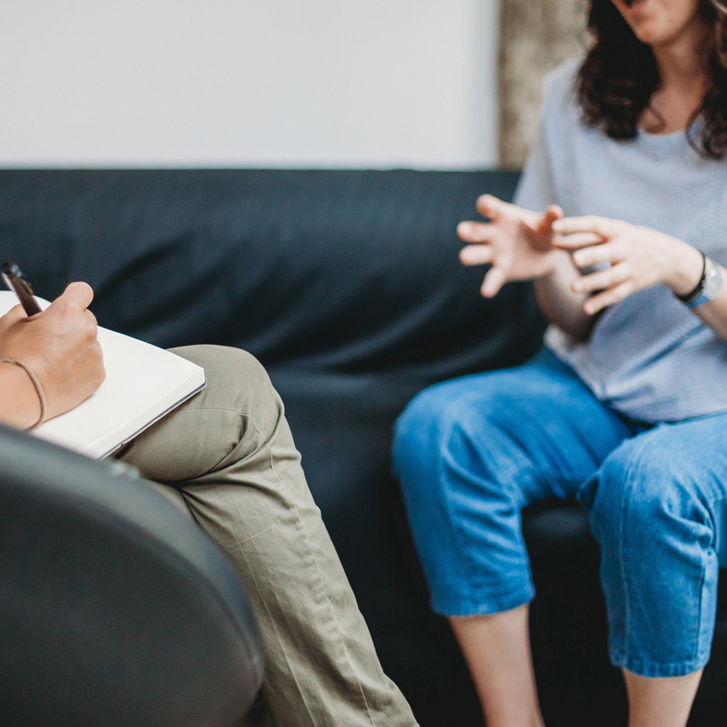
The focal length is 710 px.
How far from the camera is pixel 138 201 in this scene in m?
1.27

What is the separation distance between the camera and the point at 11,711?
0.48 m

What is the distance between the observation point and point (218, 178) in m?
1.32

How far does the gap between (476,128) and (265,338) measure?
0.83 meters

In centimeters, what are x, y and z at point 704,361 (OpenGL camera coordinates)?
(45, 0, -94)

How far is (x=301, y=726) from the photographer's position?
0.65 metres

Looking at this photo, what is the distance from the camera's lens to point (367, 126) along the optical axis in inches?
66.5

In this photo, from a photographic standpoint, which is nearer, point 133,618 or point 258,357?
point 133,618

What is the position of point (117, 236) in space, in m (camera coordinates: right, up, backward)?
(-0.43, 0.22, -1.24)

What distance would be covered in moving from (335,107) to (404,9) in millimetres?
266

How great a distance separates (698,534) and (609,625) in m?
0.16

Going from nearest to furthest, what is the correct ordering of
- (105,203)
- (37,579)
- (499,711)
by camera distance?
(37,579), (499,711), (105,203)

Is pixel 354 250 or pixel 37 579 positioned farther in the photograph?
pixel 354 250

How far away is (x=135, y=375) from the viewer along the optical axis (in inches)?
25.7

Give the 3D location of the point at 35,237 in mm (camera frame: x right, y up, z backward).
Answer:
(-567, 217, -1217)

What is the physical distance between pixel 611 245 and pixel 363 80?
1.01 m

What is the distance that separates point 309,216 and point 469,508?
66 centimetres

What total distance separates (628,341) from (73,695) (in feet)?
2.73

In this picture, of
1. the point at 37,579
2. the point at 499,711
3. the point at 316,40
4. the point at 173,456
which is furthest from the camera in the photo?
the point at 316,40

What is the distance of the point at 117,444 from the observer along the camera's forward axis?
0.60 meters

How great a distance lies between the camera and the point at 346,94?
1652 mm

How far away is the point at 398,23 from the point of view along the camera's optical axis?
162 centimetres

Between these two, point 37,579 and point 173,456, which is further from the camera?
point 173,456
